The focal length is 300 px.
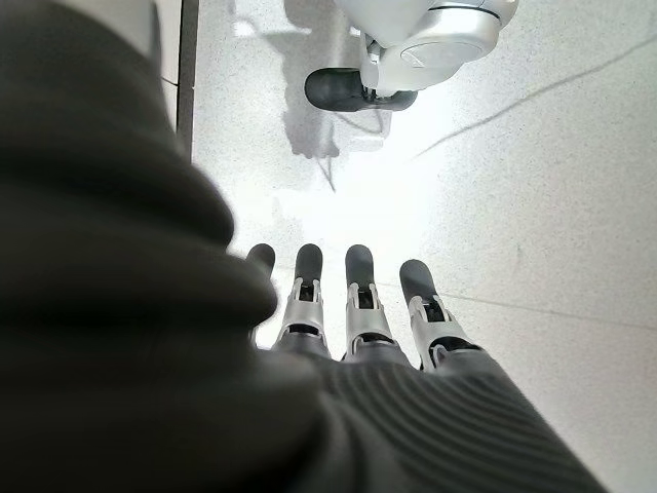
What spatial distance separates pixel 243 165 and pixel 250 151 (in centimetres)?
2.9

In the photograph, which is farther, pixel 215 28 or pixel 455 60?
pixel 215 28

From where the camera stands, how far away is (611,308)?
532 millimetres

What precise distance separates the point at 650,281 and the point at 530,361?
23.8 cm

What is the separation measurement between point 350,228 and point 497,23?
37.1 centimetres

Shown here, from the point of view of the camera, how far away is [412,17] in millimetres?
215

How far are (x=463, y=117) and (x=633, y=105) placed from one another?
0.835 feet

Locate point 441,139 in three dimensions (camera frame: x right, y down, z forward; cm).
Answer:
(23.1, -18.1, 50.8)

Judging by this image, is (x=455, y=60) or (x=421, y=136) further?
(x=421, y=136)

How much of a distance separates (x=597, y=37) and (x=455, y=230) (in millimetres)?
348

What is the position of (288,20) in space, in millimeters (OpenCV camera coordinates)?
(-22, -371, 497)

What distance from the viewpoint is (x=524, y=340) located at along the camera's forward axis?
1.865 ft

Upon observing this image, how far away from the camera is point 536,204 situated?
0.511 m

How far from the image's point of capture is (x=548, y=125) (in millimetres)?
481

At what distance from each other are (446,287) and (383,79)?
39.1 centimetres

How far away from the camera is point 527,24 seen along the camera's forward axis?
1.489 feet

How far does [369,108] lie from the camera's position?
0.506 meters

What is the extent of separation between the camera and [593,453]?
60.2 centimetres

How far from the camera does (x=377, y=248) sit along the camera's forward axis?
0.566 meters

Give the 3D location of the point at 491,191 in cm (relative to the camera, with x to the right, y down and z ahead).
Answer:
(31.8, -9.6, 51.6)

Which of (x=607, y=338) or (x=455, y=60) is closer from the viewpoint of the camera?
(x=455, y=60)
